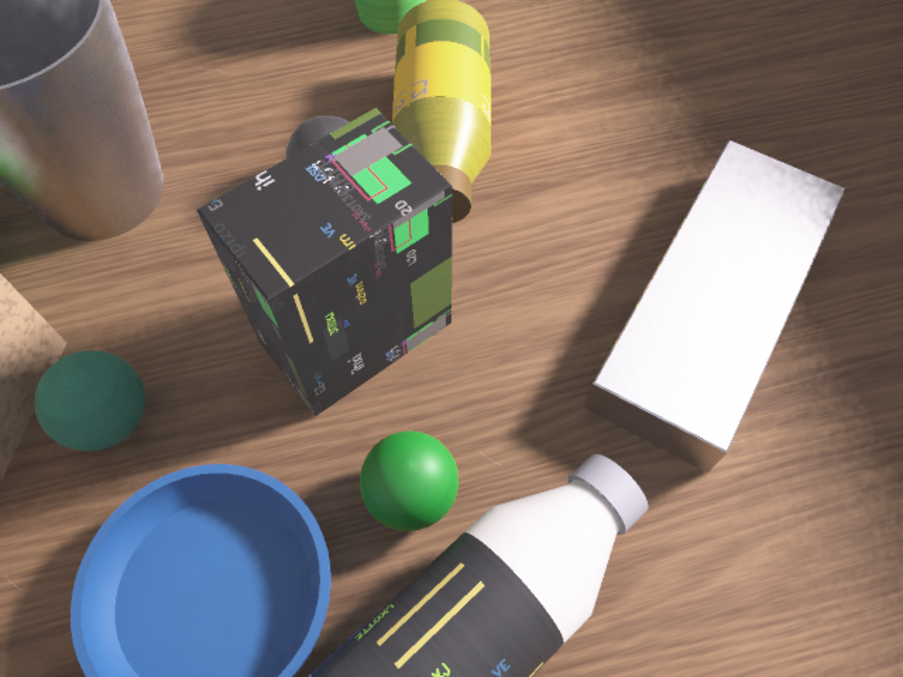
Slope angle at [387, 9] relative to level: 83 degrees
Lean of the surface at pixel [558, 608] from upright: 49 degrees
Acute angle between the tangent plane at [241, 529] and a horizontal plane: 0 degrees
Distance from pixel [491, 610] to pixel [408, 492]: 0.056 metres
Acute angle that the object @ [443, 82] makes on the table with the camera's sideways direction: 89 degrees
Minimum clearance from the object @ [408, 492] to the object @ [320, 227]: 0.035 metres
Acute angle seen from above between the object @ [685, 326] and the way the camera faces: 31 degrees
